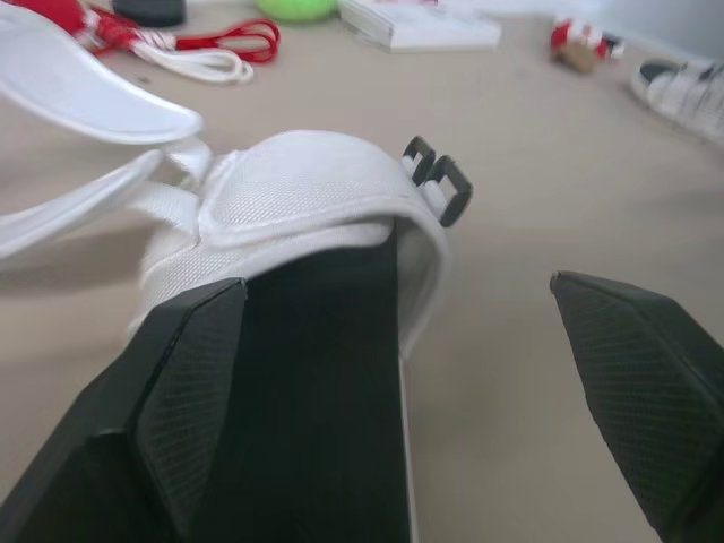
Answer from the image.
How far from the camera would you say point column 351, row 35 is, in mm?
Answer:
516 mm
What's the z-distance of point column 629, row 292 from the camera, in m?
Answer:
0.078 m
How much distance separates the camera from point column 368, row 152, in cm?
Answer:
16.0 cm
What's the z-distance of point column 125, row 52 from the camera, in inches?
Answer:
14.0 in
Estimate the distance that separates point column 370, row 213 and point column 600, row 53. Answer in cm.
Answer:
59.2 cm
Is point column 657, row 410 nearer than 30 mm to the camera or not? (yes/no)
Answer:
No
